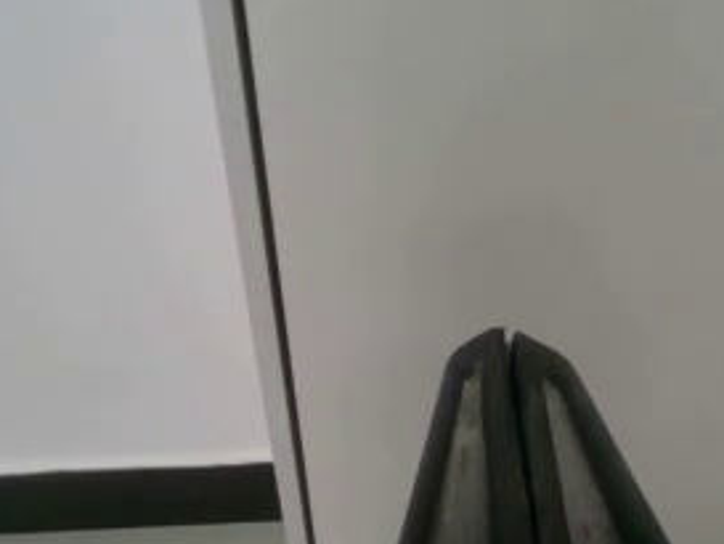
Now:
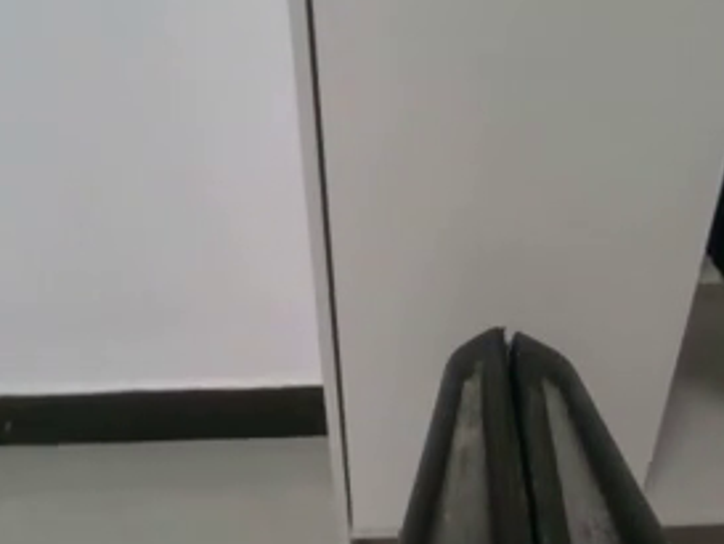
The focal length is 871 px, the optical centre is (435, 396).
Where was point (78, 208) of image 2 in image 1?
out of view
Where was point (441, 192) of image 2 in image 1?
[450, 243]
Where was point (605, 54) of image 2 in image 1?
out of view
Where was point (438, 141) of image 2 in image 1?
[444, 158]
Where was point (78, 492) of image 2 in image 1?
out of view
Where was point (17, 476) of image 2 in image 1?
out of view
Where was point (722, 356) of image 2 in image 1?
out of view
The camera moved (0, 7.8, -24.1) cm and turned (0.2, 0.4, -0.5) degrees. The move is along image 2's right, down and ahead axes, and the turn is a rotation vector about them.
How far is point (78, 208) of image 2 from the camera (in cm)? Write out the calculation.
Same point in image 1: out of view, so can't triangulate
Depth ~ 90.5 cm
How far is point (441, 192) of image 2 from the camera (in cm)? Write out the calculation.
Same point in image 1: (450, 243)
Lens distortion: small
With the camera's turn undone = (450, 243) rotated by (-0.2, -0.4, 0.5) degrees = (445, 246)
Parallax in y = 246 - 192 = 54 px
Pixels from centre = 246 - 396 = -150 px
Depth = (focal length * move down - pixels from centre * move ahead) / parallax = (871 * 7.8 - (-150) * (-24.1)) / 54 = (6793.8 - 3615) / 54 = 3178.8 / 54 = 58.9 cm
